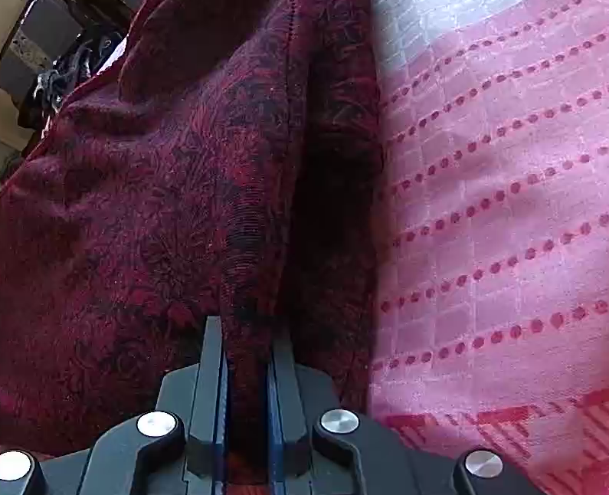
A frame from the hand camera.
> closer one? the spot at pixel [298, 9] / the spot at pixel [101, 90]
spot at pixel [298, 9]
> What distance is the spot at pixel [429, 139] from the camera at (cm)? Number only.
15.5
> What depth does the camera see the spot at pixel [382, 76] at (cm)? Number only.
18.5
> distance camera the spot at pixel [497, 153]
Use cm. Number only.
13.3
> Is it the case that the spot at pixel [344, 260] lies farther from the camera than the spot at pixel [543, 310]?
yep
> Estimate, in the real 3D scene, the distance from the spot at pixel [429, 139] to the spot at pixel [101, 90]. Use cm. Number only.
18.4
